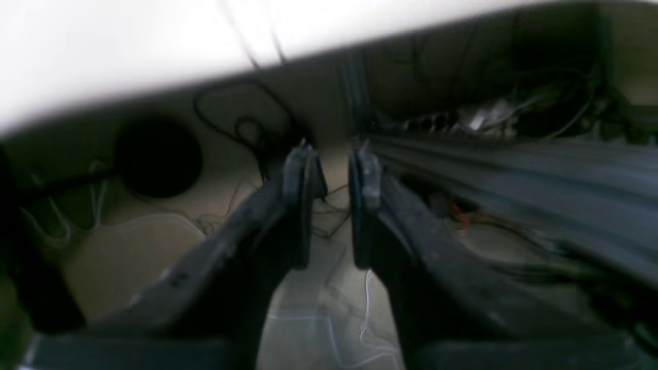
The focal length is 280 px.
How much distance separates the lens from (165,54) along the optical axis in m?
0.105

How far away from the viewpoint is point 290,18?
10.9 cm

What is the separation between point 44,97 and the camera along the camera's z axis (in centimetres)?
10.1

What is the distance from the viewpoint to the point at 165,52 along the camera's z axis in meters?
0.104

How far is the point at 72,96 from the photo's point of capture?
102 mm
